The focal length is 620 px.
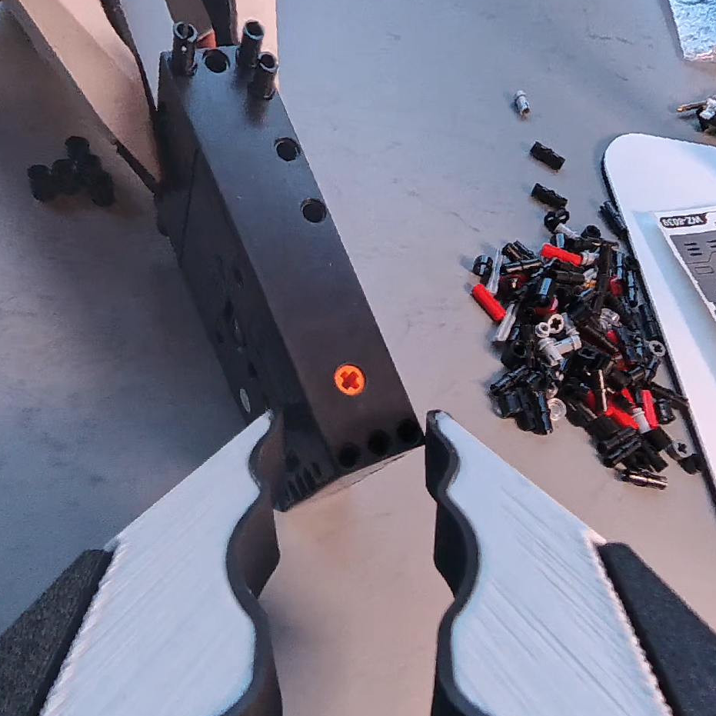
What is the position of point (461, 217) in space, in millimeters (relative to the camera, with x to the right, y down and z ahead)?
(43, -53, 271)

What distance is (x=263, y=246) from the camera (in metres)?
0.15

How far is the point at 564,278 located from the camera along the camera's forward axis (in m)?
0.25

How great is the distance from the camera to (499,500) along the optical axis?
102mm

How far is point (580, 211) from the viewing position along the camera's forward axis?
0.29 metres

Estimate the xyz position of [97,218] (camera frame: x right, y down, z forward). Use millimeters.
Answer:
(-86, -43, 221)

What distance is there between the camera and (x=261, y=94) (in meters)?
0.16

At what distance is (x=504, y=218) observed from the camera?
278mm

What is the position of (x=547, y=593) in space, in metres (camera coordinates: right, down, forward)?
(0.026, 0.033, 0.081)

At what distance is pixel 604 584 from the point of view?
82mm

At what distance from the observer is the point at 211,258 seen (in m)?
0.17

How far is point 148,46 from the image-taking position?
0.898 ft
